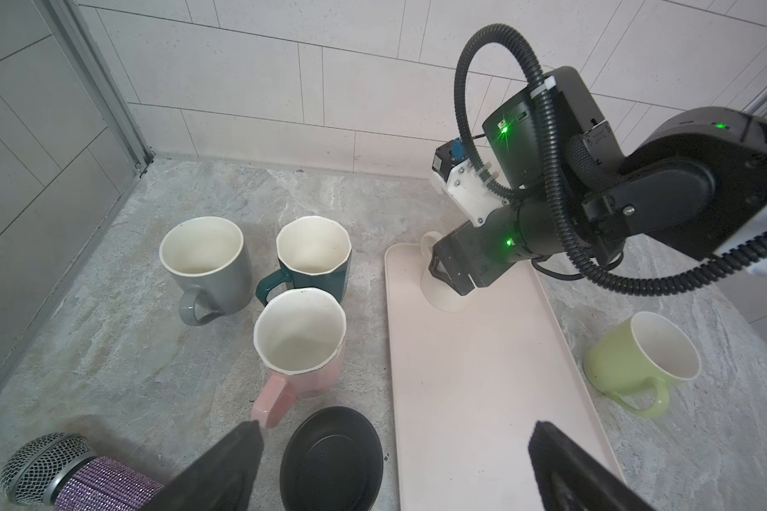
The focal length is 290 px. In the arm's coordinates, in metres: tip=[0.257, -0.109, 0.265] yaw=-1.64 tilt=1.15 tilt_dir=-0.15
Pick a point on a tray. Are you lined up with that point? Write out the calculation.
Tray: pixel (465, 398)
Where the gripper would land if lowered vertically: (348, 494)
Gap right in the image ~ 0.139 m
Gap up in the image ~ 0.093 m
Image right, in the arm's axes = (cos(yaw), sin(yaw)) = (cos(-1.64), sin(-1.64)) = (-0.069, -0.998)
Image up, in the arm's axes = (-sin(yaw), cos(yaw)) = (0.998, -0.069)
Move = gap right * image right + gap up * image up = 0.139 * (-0.069, -0.998) + 0.093 * (0.998, -0.069) = (0.083, -0.145) m
New position = tip + move = (0.257, -0.109) + (0.083, -0.145) = (0.340, -0.254) m
Length of the move = sqrt(0.083**2 + (-0.145)**2) = 0.167 m
Lined up (within 0.02 m)? 0.167 >= 0.02, so no
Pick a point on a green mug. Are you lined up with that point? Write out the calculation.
Green mug: pixel (641, 358)
Where the gripper would land if lowered vertically: (348, 494)
Gap right in the image ~ 0.324 m
Gap up in the image ~ 0.115 m
Image right, in the arm's axes = (cos(yaw), sin(yaw)) = (cos(-1.64), sin(-1.64)) = (-0.069, -0.998)
Image up, in the arm's axes = (-sin(yaw), cos(yaw)) = (0.998, -0.069)
Move = gap right * image right + gap up * image up = 0.324 * (-0.069, -0.998) + 0.115 * (0.998, -0.069) = (0.092, -0.331) m
New position = tip + move = (0.257, -0.109) + (0.092, -0.331) = (0.349, -0.440) m
Length of the move = sqrt(0.092**2 + (-0.331)**2) = 0.344 m
Lined up (within 0.02 m)? 0.344 >= 0.02, so no
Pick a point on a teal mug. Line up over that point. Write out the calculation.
Teal mug: pixel (314, 261)
Where the gripper would land if lowered vertically: (348, 494)
Gap right in the image ~ -0.069 m
Gap up in the image ~ 0.227 m
Image right, in the arm's axes = (cos(yaw), sin(yaw)) = (cos(-1.64), sin(-1.64)) = (-0.069, -0.998)
Image up, in the arm's axes = (-sin(yaw), cos(yaw)) = (0.998, -0.069)
Move = gap right * image right + gap up * image up = -0.069 * (-0.069, -0.998) + 0.227 * (0.998, -0.069) = (0.231, 0.053) m
New position = tip + move = (0.257, -0.109) + (0.231, 0.053) = (0.488, -0.056) m
Length of the move = sqrt(0.231**2 + 0.053**2) = 0.237 m
Already lined up (within 0.02 m)? 0.237 >= 0.02, so no
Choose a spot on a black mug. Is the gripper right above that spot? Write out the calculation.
Black mug: pixel (331, 456)
Where the gripper would land if lowered vertically: (348, 494)
Gap right in the image ~ -0.021 m
Gap up in the image ~ 0.032 m
Image right, in the arm's axes = (cos(yaw), sin(yaw)) = (cos(-1.64), sin(-1.64)) = (-0.069, -0.998)
Image up, in the arm's axes = (-sin(yaw), cos(yaw)) = (0.998, -0.069)
Move = gap right * image right + gap up * image up = -0.021 * (-0.069, -0.998) + 0.032 * (0.998, -0.069) = (0.033, 0.019) m
New position = tip + move = (0.257, -0.109) + (0.033, 0.019) = (0.290, -0.090) m
Length of the move = sqrt(0.033**2 + 0.019**2) = 0.038 m
Lined up (within 0.02 m)? 0.038 >= 0.02, so no
